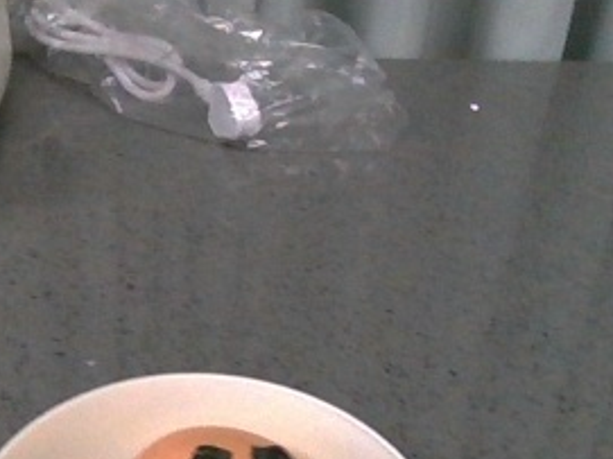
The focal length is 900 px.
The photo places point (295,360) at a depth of 0.345 meters.
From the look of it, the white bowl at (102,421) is 0.243 meters from the camera.
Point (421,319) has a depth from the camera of 0.378 meters.
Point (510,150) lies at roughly 0.535 meters from the camera.
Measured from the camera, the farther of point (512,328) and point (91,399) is point (512,328).
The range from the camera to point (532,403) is 0.338 meters.
